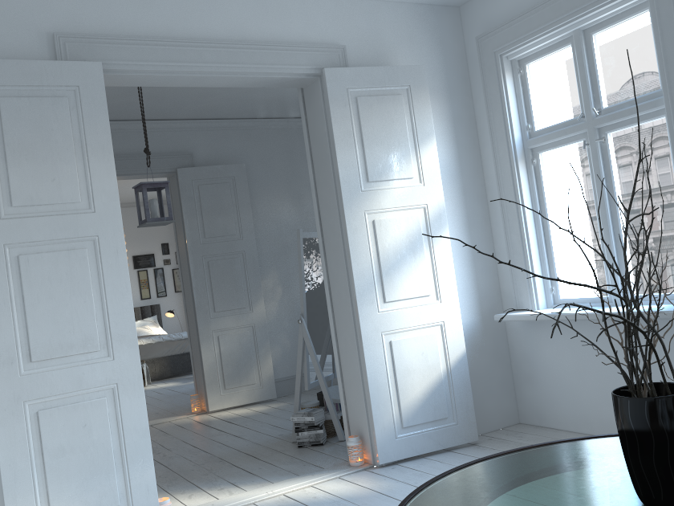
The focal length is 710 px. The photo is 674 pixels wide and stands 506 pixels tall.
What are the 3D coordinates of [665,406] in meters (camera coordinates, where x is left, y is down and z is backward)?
(-0.74, 0.35, -1.61)

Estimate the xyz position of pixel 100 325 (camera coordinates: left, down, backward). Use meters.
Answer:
(1.14, 0.35, -3.42)

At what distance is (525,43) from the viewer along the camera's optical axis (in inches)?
168

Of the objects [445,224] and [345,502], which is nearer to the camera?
[345,502]

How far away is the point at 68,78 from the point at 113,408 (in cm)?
161

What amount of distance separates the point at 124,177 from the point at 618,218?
14.9ft

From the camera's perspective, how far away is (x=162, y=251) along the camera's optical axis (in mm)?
12368

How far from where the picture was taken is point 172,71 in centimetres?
378

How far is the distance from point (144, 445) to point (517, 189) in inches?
104

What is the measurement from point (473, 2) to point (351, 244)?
187cm

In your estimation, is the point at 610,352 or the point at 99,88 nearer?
the point at 99,88

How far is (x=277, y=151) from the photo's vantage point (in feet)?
24.3

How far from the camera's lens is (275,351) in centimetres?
719

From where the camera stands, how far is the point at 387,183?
14.0ft

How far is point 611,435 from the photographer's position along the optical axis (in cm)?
231

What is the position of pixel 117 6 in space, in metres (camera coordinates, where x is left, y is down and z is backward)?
(1.13, -1.27, -3.67)

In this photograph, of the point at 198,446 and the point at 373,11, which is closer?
the point at 373,11

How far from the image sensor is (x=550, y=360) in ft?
14.5

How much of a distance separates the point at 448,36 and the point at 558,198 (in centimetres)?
132

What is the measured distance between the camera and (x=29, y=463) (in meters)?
3.21

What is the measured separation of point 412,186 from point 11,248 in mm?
2245

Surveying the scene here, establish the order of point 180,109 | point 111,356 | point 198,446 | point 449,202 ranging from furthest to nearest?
point 180,109 > point 198,446 > point 449,202 > point 111,356

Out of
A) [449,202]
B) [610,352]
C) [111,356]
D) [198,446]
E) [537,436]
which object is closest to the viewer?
[111,356]
